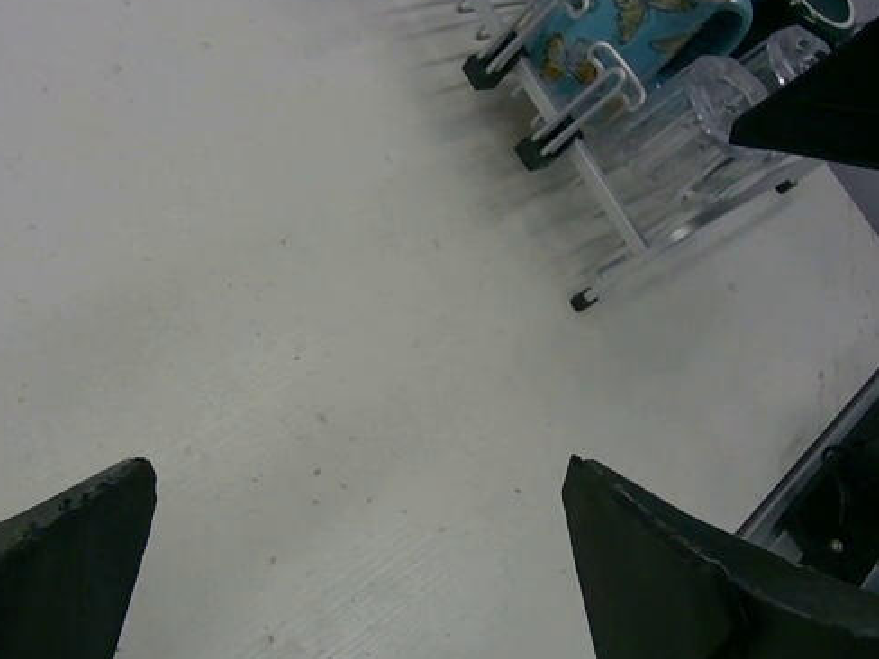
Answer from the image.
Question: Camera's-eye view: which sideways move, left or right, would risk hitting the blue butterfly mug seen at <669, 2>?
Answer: right

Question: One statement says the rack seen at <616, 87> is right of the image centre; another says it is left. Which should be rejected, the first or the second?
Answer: the second

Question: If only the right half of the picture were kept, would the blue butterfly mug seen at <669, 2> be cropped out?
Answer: no

